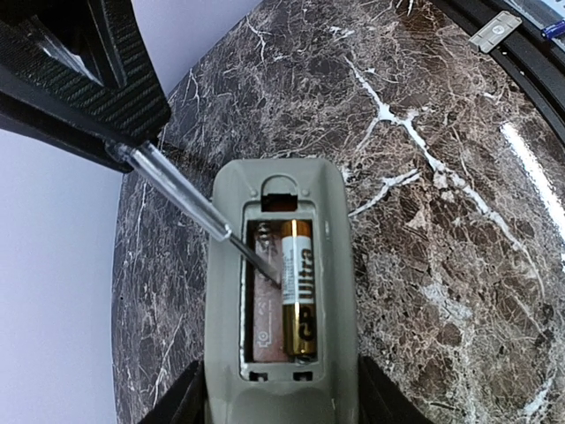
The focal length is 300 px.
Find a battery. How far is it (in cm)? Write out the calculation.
Pixel: (298, 295)
Edge pixels: (296, 220), (300, 359)
Size in the image = √((300 - 296)² + (359 - 220)²) = 139 px
Physical size ≈ 4.4 cm
Depth = focal length × physical size / size in the image = 300 × 4.4 / 139 = 9.5 cm
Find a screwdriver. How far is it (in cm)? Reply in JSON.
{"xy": [146, 159], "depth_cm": 7.3}
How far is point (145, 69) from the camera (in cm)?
7.2
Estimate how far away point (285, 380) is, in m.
0.078
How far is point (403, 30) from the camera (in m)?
0.254
